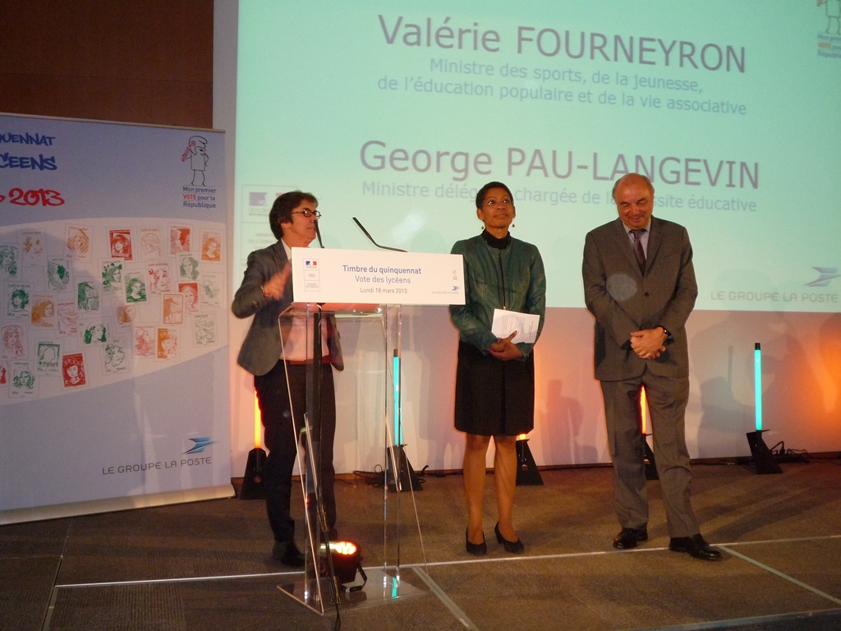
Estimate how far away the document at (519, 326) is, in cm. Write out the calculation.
Edges: (492, 323), (537, 330)
Real size: about 21.0 cm
Size in the image = sqrt((537 - 492)^2 + (330 - 323)^2) = 46 px
Focal length: about 1070 px
Distance from the camera = focal length * real size / size in the image = 1070 * 21.0 / 46 = 488.5 cm
